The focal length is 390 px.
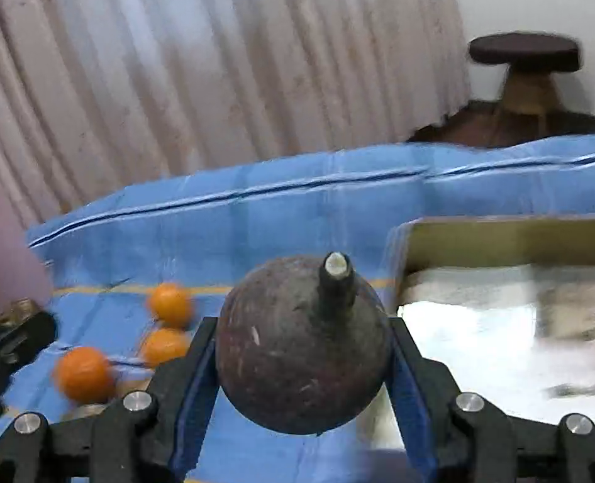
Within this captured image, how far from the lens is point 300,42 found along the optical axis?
1211 mm

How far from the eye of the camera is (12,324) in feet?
0.548

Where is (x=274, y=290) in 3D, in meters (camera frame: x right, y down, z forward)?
(-0.005, 0.012, 0.092)

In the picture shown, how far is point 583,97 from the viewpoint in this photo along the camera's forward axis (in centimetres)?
171.0

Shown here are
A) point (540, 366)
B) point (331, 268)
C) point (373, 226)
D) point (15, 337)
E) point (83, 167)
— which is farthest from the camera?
point (83, 167)

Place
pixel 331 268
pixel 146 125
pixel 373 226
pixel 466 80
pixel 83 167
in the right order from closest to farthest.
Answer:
pixel 331 268 → pixel 373 226 → pixel 83 167 → pixel 146 125 → pixel 466 80

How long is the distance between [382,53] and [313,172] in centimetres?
156.5

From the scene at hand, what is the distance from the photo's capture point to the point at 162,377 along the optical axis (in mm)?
85

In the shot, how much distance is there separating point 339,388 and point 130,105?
102.9cm

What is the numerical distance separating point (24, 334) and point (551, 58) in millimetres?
1938

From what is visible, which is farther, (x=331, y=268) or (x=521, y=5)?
(x=521, y=5)

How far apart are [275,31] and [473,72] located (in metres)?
1.566

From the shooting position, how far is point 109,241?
0.363 metres

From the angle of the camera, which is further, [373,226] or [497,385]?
[373,226]

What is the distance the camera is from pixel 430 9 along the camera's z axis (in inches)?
68.25

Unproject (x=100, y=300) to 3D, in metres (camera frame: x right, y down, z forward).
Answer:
(-0.193, 0.059, 0.341)

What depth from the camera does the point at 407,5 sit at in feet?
5.242

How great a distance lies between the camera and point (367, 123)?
1.620m

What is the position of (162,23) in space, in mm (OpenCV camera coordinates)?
(-406, -648, 973)

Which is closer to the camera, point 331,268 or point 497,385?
point 331,268

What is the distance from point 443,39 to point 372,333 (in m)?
2.267

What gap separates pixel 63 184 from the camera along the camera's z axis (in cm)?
85.3

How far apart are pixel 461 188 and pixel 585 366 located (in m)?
0.145
